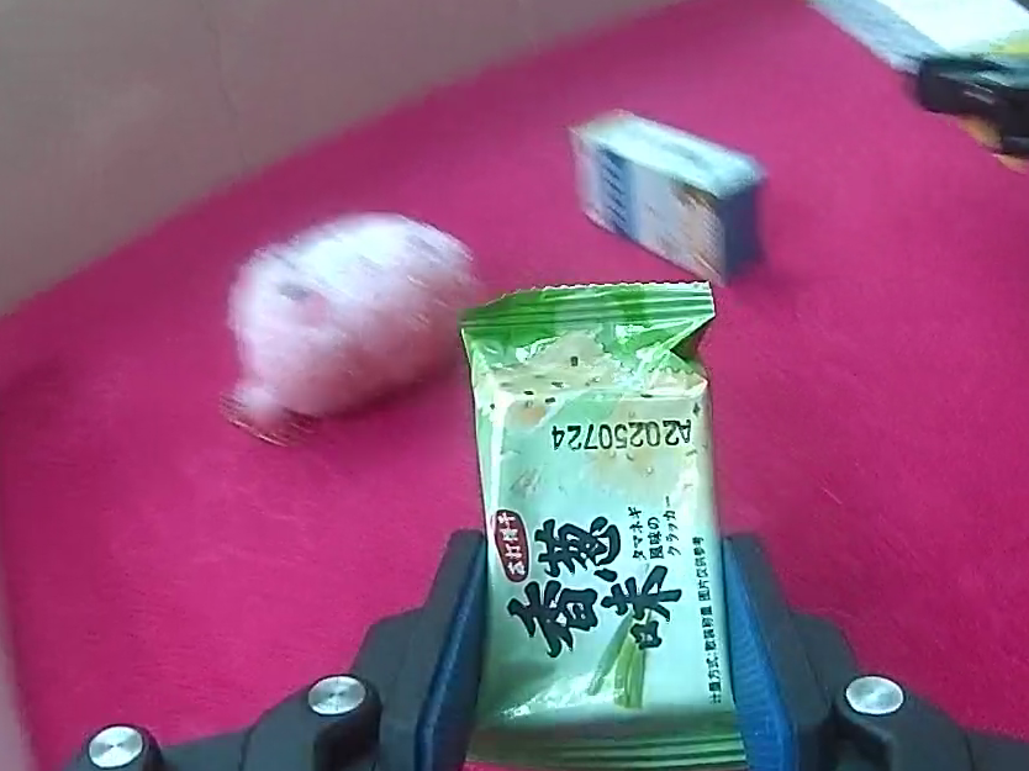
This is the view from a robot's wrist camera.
### Toward which side of the frame must the storage box seen at x=665, y=189 be moved to get to the pink plush toy? Say left or right.
left

### Image-space vertical direction needed to move the green snack packet onto the pink plush toy: up or down?
up

### Compared with the pink plush toy, is the green snack packet farther from the camera or closer to it?
closer

### Is the width of the storage box seen at x=665, y=189 over 0.062 metres? True or false?
False

### In the image, is the pink plush toy up or down from the storage box seen at x=665, y=189?
down

